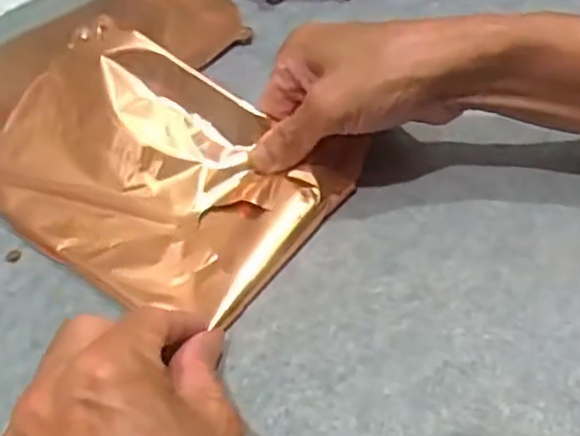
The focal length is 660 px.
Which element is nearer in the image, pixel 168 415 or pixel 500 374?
pixel 168 415

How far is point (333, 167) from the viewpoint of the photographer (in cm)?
38.9

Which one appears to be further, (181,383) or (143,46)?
(143,46)

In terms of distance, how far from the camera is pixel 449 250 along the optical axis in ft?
1.188

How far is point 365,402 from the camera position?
12.14 inches

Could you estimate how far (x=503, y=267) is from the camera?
0.349m

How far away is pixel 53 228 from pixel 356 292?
0.549 feet

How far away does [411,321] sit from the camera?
1.098ft

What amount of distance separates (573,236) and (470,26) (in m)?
0.130

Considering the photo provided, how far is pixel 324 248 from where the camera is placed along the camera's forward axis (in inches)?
14.51

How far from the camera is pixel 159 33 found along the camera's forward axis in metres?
0.487

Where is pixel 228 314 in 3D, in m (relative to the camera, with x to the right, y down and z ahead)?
(-0.031, 0.050, 0.346)

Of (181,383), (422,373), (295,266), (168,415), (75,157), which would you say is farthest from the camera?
(75,157)

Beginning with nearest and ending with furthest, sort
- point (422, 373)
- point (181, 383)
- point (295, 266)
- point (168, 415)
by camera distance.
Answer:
point (168, 415), point (181, 383), point (422, 373), point (295, 266)

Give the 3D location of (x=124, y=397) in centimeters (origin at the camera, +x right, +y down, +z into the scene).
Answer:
(-5.6, 6.2, 23.5)

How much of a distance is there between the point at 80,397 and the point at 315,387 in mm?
117

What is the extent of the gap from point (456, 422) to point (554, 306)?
85 mm

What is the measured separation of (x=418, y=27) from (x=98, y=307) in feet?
0.712

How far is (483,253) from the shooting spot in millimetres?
359

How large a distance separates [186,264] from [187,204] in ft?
0.129

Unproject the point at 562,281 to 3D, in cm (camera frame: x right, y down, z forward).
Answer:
(14.6, 3.4, 34.0)

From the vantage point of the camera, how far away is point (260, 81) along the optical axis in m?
0.469

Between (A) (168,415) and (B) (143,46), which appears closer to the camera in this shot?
(A) (168,415)
